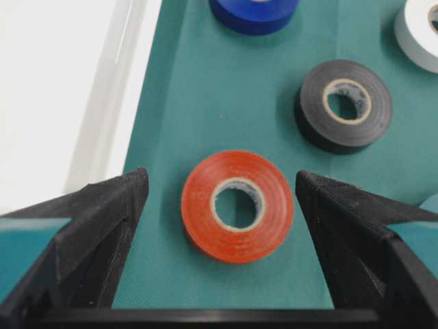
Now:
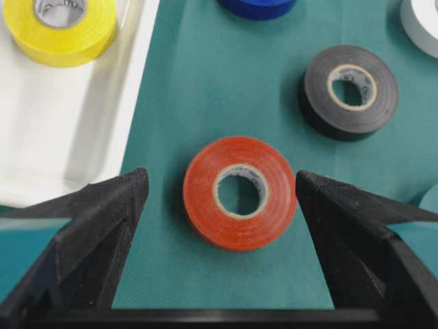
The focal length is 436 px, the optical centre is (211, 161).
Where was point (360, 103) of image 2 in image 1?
[355, 117]
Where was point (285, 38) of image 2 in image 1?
[281, 53]
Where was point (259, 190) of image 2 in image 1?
[255, 204]
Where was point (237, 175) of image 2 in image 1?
[235, 188]
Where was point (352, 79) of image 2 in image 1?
[347, 93]
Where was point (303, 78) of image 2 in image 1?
[299, 92]
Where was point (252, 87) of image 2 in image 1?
[249, 101]
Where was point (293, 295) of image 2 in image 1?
[290, 306]
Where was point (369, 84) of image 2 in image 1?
[363, 98]
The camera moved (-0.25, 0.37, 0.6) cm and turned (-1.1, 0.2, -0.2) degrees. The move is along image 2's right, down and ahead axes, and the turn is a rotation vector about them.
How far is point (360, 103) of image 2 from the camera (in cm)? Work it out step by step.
Match in image 1: (355, 117)
Lens distortion: small
Without the rotation = (355, 117) rotated by (1.1, -0.2, 0.2) degrees = (354, 109)
Shift in x = 354 − 360 = -6 px, too small to triangulate
Estimated depth ≈ 32.9 cm
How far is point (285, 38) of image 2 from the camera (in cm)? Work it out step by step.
Match in image 1: (281, 53)
Lens distortion: small
Without the rotation = (281, 53) rotated by (1.1, -0.2, 0.2) degrees = (280, 44)
Shift in y = 44 − 38 = 6 px, too small to triangulate
Estimated depth ≈ 33.9 cm
